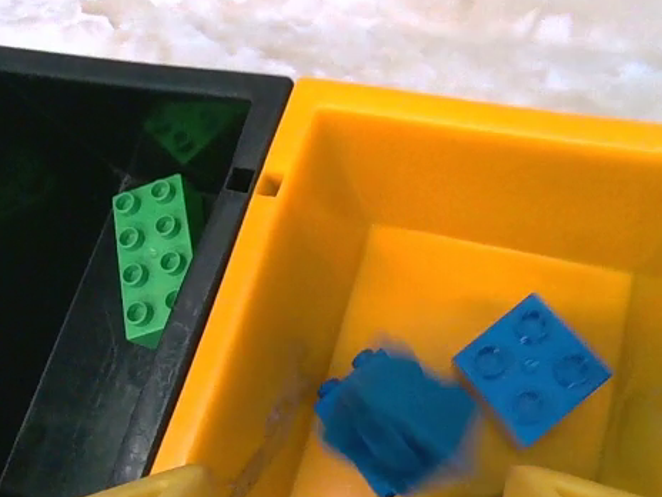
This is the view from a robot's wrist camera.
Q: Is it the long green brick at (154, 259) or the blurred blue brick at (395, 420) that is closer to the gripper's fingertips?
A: blurred blue brick
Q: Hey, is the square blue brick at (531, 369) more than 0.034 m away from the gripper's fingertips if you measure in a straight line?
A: Yes
